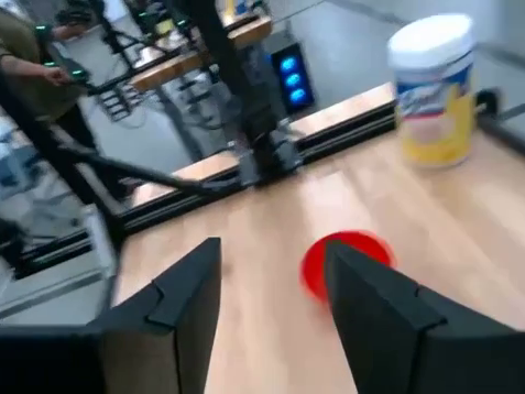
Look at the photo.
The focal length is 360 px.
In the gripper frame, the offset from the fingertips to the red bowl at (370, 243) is 0.162m to the right, 0.176m down and 0.341m forward.
